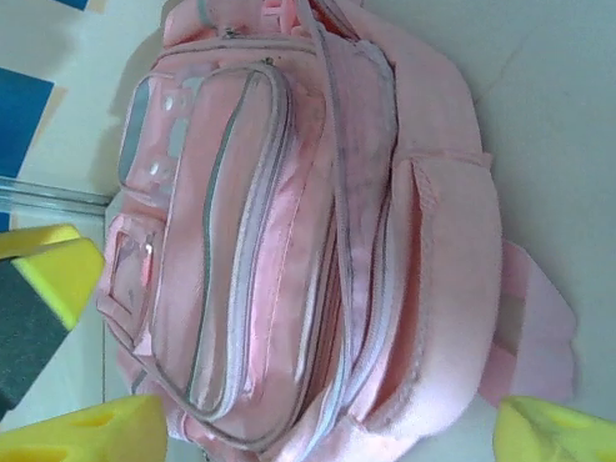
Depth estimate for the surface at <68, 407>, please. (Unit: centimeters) Looks like 71.5cm.
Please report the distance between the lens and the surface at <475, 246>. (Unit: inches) It's roughly 8.4in from the lens.
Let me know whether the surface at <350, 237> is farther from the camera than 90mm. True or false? True.
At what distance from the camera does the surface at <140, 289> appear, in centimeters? 46.0cm or so.
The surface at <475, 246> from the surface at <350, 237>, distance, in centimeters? Just about 5.6cm.
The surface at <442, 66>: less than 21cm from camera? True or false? False.
